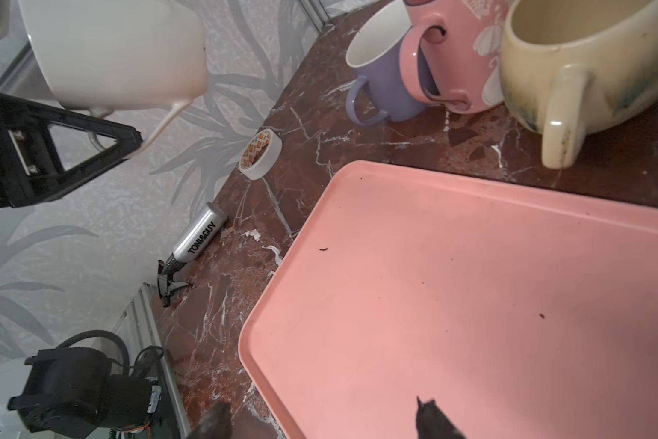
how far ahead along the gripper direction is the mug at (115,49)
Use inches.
About 6.7 in
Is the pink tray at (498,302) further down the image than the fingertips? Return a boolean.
False
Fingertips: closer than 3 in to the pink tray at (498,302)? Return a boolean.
False
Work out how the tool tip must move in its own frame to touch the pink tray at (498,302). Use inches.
5.2 in to the right, 1.6 in down, 4.3 in forward
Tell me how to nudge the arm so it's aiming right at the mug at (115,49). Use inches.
5.3 in to the left, 4.4 in up
